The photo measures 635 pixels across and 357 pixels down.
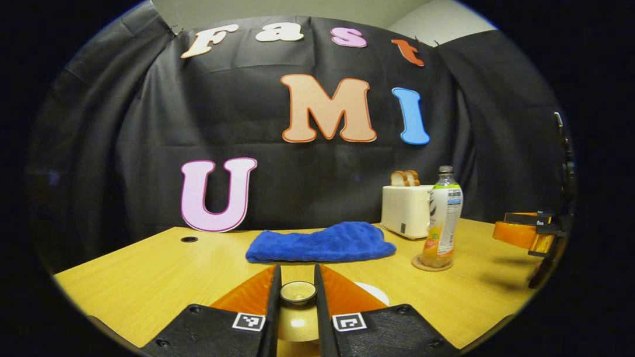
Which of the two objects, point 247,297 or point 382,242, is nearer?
point 247,297

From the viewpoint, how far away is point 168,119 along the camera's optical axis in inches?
23.72

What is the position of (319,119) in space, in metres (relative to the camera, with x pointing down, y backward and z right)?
(-0.251, -0.662, 0.012)

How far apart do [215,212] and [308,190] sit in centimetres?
38.2

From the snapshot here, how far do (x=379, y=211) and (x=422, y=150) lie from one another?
0.379 meters

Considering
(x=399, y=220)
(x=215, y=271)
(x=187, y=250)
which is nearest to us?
(x=215, y=271)

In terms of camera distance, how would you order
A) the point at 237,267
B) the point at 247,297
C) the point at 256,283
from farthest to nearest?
the point at 237,267
the point at 256,283
the point at 247,297

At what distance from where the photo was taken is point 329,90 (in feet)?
2.208

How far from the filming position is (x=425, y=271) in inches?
10.90

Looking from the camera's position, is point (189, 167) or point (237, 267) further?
point (189, 167)

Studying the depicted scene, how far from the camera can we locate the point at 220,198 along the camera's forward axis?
2.153 feet

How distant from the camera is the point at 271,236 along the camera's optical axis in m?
0.468

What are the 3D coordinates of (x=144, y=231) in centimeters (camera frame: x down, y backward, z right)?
(25.2, -50.0, -72.1)

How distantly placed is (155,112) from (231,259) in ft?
2.689

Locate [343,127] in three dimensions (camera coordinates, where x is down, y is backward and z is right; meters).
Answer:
(-0.223, -0.687, 0.103)

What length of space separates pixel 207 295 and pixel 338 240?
319mm

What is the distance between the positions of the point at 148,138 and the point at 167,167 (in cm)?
18.7

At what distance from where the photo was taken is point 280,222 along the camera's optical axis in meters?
0.697

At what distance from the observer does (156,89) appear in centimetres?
55.4

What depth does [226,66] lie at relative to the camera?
2.063 feet

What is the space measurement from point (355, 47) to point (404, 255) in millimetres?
1018

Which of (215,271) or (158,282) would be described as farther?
(215,271)

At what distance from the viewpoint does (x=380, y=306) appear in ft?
0.243
